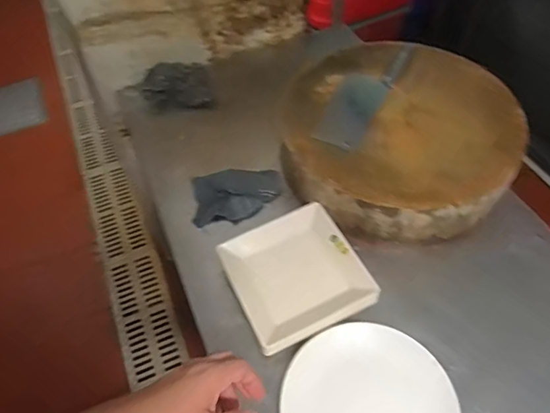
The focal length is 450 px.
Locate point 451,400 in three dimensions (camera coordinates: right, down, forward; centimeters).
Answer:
(22.7, 25.0, 57.6)

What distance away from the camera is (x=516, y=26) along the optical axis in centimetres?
175.2

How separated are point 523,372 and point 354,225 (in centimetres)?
31.2

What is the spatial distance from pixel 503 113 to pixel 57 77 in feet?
7.858

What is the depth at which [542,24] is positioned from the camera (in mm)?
1683

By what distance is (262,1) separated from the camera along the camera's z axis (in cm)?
105.7

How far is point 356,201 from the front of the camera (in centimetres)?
70.2

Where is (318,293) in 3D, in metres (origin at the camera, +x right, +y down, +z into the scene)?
(0.067, 0.133, 0.680)

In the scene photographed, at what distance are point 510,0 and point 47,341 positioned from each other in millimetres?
2203

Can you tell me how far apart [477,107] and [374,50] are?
9.31 inches

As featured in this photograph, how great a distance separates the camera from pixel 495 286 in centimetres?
71.4

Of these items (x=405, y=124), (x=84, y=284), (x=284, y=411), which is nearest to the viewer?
(x=284, y=411)

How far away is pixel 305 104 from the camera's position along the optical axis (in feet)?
2.828

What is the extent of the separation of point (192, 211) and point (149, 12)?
18.44 inches

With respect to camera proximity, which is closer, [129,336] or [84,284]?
[129,336]

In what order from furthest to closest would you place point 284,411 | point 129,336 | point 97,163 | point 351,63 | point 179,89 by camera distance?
point 97,163
point 129,336
point 179,89
point 351,63
point 284,411

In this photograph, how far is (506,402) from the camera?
592 mm

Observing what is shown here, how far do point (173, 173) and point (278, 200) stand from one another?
0.870 feet

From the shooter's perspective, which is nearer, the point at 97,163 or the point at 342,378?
the point at 342,378

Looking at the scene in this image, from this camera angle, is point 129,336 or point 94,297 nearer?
point 129,336

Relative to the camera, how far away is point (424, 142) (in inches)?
30.16

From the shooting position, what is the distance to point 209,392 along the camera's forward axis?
41.4 centimetres

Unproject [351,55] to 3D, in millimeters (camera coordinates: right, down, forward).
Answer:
(150, -296, 882)
